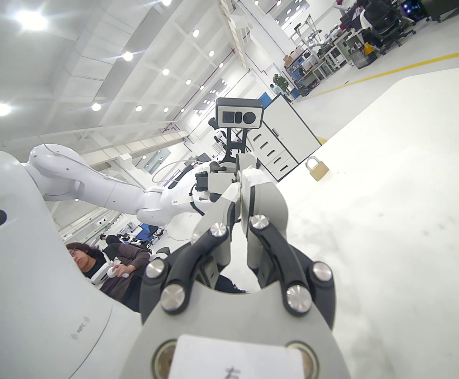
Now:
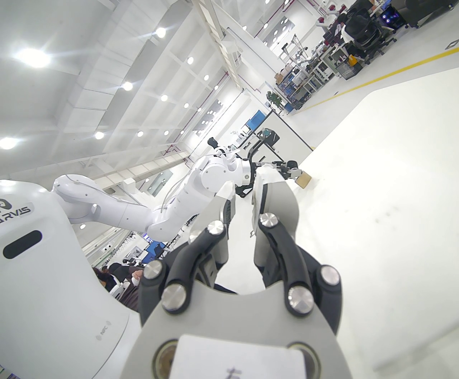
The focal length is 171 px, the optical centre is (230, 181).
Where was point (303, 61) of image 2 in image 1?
[316, 45]
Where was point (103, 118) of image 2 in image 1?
[101, 89]
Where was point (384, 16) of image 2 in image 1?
[405, 6]
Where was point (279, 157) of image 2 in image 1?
[282, 144]
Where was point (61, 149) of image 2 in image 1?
[55, 120]
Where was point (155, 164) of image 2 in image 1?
[152, 141]
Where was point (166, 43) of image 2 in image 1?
[171, 12]
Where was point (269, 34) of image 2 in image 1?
[281, 12]
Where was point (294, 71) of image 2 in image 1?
[304, 55]
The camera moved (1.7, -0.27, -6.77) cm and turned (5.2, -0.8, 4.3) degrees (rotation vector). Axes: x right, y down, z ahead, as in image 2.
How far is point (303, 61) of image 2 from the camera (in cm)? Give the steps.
Match in image 1: (316, 45)
Lens distortion: too large to triangulate
Estimated depth ≈ 542.1 cm
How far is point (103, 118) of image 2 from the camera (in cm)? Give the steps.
Match in image 1: (101, 89)
Lens distortion: too large to triangulate
Estimated depth ≈ 367.4 cm
